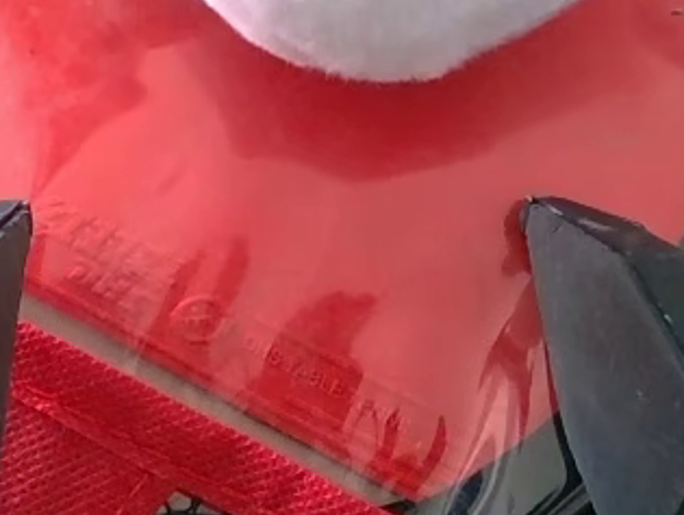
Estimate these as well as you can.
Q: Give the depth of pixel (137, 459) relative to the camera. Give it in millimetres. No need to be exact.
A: 129 mm
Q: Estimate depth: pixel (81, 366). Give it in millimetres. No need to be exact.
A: 129 mm
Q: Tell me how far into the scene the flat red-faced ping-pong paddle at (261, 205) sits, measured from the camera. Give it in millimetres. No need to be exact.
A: 132 mm
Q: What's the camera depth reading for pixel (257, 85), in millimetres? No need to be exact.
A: 134 mm
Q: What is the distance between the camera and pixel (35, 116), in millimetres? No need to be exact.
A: 135 mm
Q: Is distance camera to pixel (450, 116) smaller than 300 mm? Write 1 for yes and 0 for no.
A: 1
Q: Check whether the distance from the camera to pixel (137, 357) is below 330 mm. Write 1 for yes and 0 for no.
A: 1
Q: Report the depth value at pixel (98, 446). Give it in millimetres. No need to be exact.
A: 130 mm
